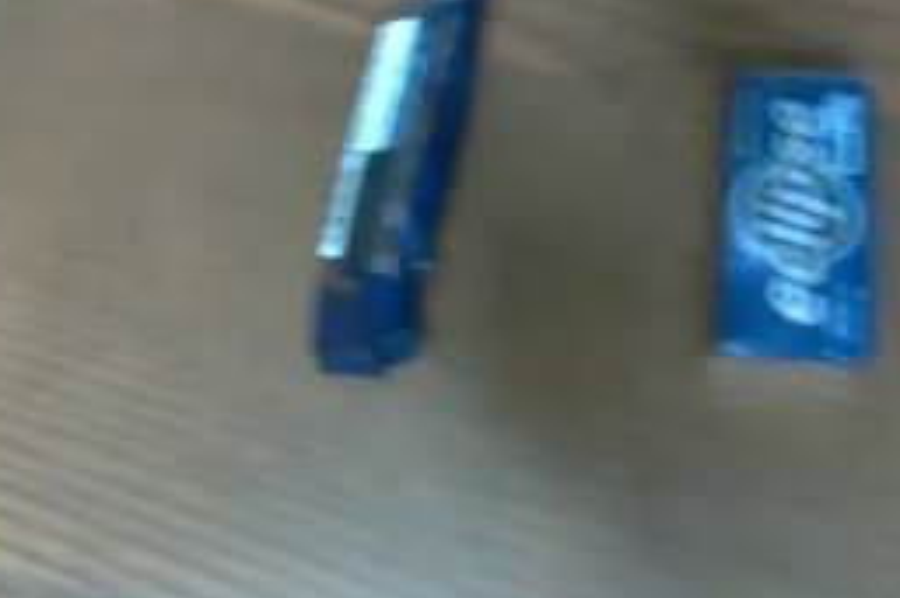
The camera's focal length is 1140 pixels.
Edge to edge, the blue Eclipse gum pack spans 3.8 cm.
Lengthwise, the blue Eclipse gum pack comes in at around 7.9 cm.
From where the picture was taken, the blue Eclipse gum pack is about 31.3 cm away.
